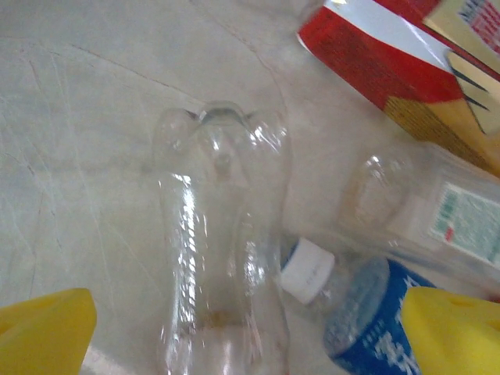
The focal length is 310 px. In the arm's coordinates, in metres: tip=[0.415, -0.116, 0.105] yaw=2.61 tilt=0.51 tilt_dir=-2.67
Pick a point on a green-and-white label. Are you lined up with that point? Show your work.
Green-and-white label: pixel (466, 223)
Going straight down, the gripper lands at: (204, 246)
Gap right in the picture ~ 0.112 m
Gap up in the picture ~ 0.016 m
Picture right, in the arm's axes = (cos(yaw), sin(yaw)) = (cos(2.61), sin(2.61)) = (-0.862, 0.507)
Picture up, in the arm's axes = (-sin(yaw), cos(yaw)) = (-0.507, -0.862)
Move = gap right * picture right + gap up * picture up = 0.112 * (-0.862, 0.507) + 0.016 * (-0.507, -0.862) = (-0.105, 0.043) m
New position = tip + move = (0.415, -0.116) + (-0.105, 0.043) = (0.310, -0.073) m
Distance to move = sqrt((-0.105)**2 + 0.043**2) = 0.113 m
Lined up (within 0.02 m)? 0.113 >= 0.02, so no
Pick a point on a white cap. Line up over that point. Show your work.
White cap: pixel (306, 273)
Going straight down, the gripper lands at: (204, 246)
Gap right in the picture ~ 0.048 m
Gap up in the picture ~ -0.011 m
Picture right, in the arm's axes = (cos(yaw), sin(yaw)) = (cos(2.61), sin(2.61)) = (-0.862, 0.507)
Picture up, in the arm's axes = (-sin(yaw), cos(yaw)) = (-0.507, -0.862)
Move = gap right * picture right + gap up * picture up = 0.048 * (-0.862, 0.507) + (-0.011) * (-0.507, -0.862) = (-0.036, 0.034) m
New position = tip + move = (0.415, -0.116) + (-0.036, 0.034) = (0.379, -0.082) m
Distance to move = sqrt((-0.036)**2 + 0.034**2) = 0.050 m
Lined up before the move (within 0.02 m)? 0.050 >= 0.02, so no
